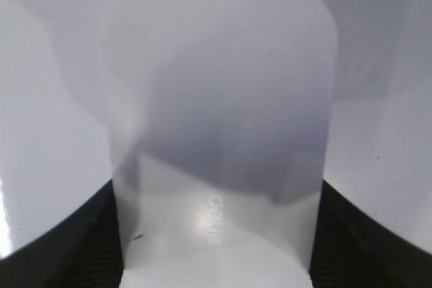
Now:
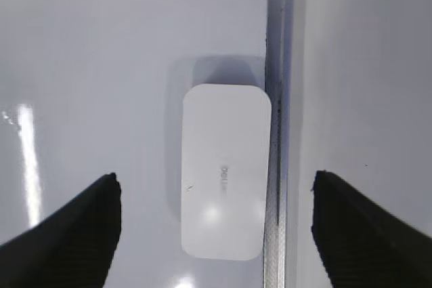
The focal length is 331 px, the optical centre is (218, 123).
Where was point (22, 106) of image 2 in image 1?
out of view
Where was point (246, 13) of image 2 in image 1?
out of view
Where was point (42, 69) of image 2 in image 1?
out of view
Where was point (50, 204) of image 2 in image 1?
out of view
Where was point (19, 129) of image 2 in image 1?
out of view
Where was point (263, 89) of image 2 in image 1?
hidden
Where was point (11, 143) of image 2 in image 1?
out of view
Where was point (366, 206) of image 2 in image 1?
on the gripper
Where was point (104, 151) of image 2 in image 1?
[46, 142]
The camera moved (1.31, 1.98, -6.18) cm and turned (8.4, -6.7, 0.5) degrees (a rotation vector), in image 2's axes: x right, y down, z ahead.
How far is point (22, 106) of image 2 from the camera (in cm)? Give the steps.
In image 1: out of view, so can't triangulate
Estimated depth ≈ 26.7 cm
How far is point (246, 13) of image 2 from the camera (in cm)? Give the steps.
In image 1: out of view, so can't triangulate
Estimated depth ≈ 24.4 cm
